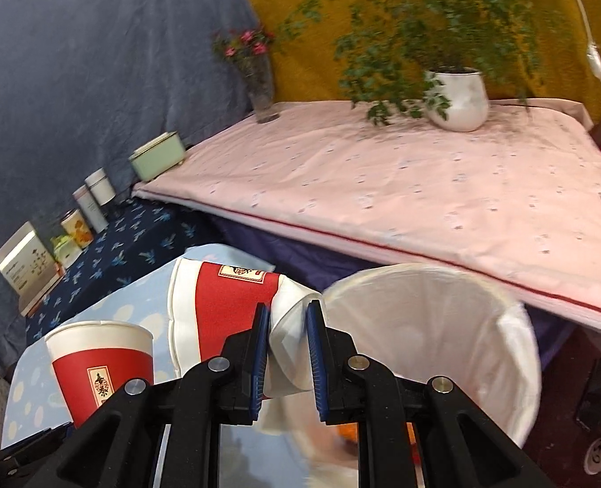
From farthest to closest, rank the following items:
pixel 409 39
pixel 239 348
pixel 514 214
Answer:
pixel 409 39 > pixel 514 214 > pixel 239 348

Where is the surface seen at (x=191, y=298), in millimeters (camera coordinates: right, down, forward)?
(-59, 30, 140)

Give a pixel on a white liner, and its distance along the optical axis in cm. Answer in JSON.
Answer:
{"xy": [433, 336], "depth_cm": 33.3}

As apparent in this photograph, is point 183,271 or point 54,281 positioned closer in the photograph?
point 183,271

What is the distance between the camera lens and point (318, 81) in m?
0.950

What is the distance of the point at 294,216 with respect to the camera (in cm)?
40.1

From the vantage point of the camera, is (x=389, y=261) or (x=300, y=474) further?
(x=389, y=261)

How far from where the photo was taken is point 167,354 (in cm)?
30.4

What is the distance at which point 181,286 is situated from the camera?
14.3cm

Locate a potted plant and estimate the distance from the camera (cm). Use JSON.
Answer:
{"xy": [460, 96], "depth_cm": 43.7}

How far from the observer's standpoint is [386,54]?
45.9 cm

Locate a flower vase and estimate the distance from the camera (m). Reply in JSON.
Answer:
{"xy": [260, 87], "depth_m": 0.966}

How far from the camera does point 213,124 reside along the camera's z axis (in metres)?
1.078

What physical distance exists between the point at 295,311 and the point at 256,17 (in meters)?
1.138

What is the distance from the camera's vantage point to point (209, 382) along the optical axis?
67 mm

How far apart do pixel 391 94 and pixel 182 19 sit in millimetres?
917

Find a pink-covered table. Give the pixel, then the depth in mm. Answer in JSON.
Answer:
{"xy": [420, 194], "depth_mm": 364}

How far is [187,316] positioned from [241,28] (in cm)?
113.3

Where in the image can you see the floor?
(559, 427)

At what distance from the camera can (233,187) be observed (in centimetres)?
52.6

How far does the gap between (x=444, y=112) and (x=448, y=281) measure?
1.323 feet

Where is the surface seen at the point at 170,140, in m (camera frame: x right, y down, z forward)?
(-0.440, -0.352, 0.814)
